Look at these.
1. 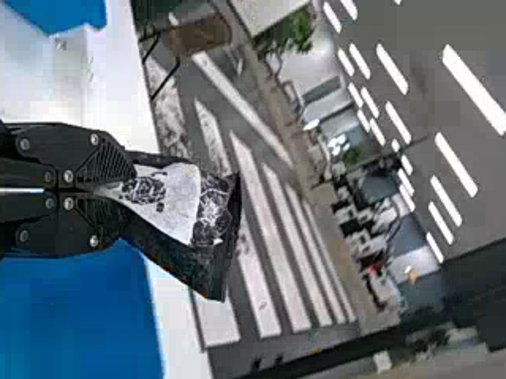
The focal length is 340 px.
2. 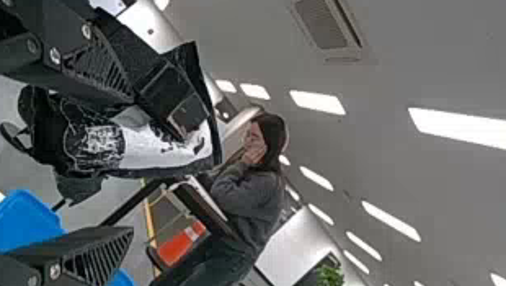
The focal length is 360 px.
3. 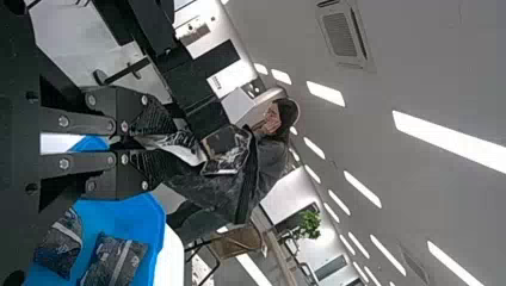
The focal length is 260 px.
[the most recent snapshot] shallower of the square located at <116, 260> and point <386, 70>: the square located at <116, 260>
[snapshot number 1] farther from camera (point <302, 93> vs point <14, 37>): point <302, 93>
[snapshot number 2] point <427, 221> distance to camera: 4.3 metres
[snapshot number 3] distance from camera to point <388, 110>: 3.1 metres
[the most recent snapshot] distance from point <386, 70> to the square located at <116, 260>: 3.0 metres
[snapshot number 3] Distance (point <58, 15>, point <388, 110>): 3.8 metres
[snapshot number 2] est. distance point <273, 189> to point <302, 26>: 2.5 metres
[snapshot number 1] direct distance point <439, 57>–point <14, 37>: 4.8 metres
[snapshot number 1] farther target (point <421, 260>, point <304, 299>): point <421, 260>
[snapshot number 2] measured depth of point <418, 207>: 4.2 metres
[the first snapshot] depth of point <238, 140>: 4.2 metres
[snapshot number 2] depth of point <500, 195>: 2.9 metres
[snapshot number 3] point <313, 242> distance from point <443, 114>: 6.1 metres
